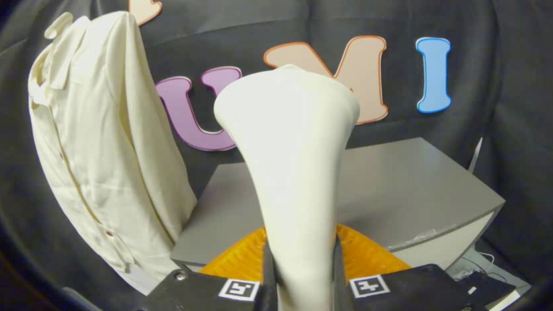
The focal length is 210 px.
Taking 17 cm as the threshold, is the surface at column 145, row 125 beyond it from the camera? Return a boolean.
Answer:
true
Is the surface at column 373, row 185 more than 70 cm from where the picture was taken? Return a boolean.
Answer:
false
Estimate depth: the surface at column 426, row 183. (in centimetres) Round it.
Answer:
34 cm
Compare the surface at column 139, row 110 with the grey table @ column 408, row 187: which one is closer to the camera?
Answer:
the surface at column 139, row 110
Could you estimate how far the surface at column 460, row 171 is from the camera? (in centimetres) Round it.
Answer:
33 cm
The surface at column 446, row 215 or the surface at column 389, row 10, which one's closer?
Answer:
the surface at column 446, row 215
